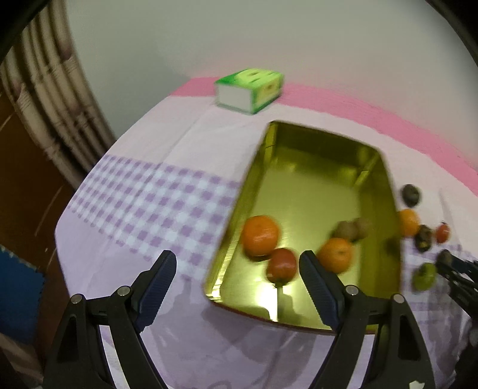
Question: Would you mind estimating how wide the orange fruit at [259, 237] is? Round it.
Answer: About 3 cm.

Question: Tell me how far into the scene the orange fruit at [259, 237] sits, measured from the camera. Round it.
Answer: About 16 cm.

